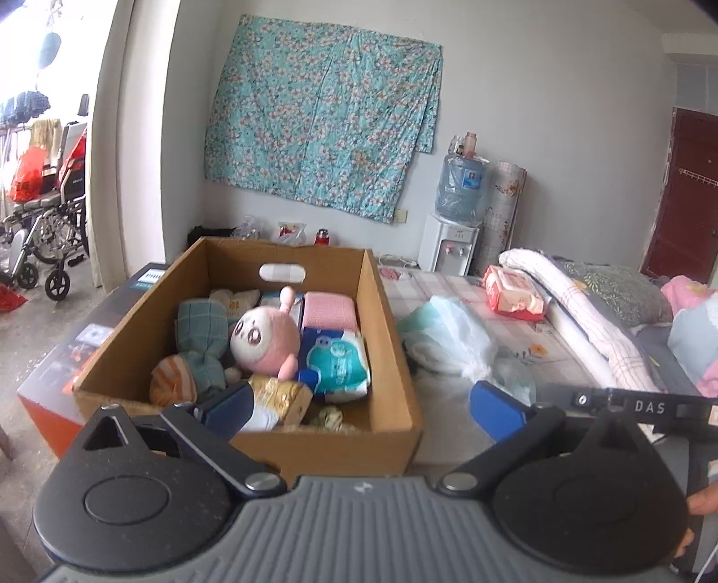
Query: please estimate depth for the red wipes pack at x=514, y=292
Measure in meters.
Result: I'd estimate 0.681 m.
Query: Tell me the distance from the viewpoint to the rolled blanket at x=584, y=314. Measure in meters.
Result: Roughly 0.616 m.
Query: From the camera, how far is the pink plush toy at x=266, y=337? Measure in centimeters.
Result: About 40.1 cm from the camera.
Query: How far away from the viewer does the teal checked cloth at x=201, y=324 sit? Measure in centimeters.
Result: Estimated at 41.7 cm.
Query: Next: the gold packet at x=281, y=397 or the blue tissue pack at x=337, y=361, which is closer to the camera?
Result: Going with the gold packet.
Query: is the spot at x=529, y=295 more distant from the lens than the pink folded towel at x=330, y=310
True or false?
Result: True.
